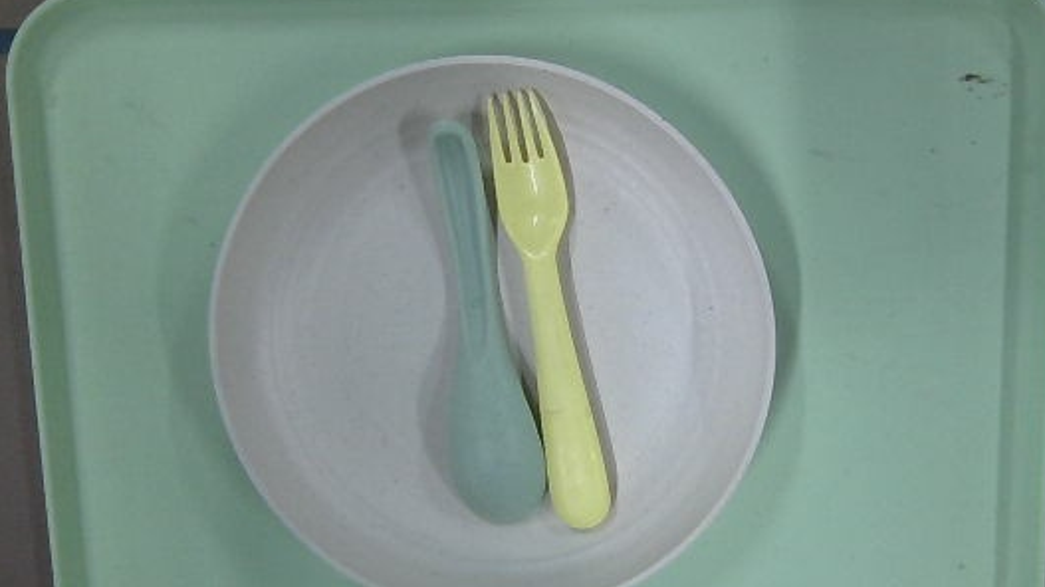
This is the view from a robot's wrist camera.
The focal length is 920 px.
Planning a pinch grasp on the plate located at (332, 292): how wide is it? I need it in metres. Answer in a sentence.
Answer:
The width across the plate located at (332, 292) works out to 0.202 metres.
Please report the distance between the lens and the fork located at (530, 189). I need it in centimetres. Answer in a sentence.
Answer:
The fork located at (530, 189) sits 33.1 centimetres from the camera.
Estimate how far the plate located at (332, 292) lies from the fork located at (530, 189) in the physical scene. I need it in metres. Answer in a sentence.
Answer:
The vector from the fork located at (530, 189) to the plate located at (332, 292) has a length of 0.084 metres.
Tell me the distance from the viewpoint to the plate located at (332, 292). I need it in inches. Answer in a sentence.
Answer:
From the lens, the plate located at (332, 292) is about 13.5 inches away.
